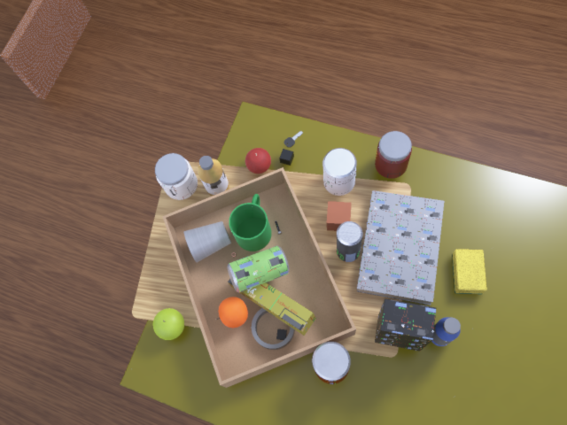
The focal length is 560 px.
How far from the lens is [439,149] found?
2320 millimetres

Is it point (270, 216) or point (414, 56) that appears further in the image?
point (414, 56)

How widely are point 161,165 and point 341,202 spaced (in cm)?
42.5

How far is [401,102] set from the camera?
241.2cm

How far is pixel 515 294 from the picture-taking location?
122.6cm

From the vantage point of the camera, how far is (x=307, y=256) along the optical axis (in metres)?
1.289

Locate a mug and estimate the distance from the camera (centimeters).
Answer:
[251,226], 132.2 centimeters

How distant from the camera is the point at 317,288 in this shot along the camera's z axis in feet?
4.137

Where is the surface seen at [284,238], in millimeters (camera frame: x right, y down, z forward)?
(3, 61, 1309)

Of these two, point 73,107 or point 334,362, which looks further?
point 73,107

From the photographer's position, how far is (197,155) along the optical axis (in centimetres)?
240.5

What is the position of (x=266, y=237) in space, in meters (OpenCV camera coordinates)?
(-0.039, 0.057, 1.267)

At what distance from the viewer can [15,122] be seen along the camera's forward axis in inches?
100.29

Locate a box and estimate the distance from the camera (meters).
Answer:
(280, 306), 1.181 meters

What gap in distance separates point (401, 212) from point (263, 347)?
0.432 meters

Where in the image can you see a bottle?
(213, 175)

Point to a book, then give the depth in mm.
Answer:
(401, 247), 1249 mm

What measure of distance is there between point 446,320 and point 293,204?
1.443 ft

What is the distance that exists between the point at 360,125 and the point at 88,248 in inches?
49.33

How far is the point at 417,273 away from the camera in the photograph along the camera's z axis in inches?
48.28
